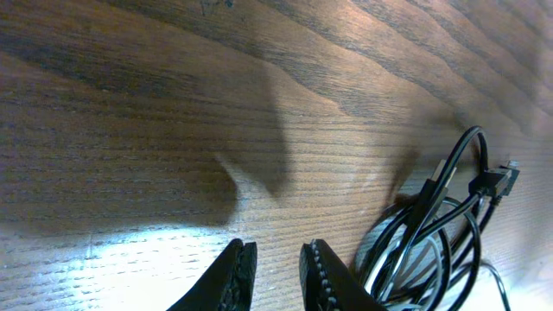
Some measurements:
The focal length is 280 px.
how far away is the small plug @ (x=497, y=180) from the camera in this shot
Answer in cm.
16.5 cm.
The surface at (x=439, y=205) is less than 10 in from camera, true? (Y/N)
Y.
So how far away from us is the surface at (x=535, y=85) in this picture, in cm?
18.9 cm.
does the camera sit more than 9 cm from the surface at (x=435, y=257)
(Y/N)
Y.
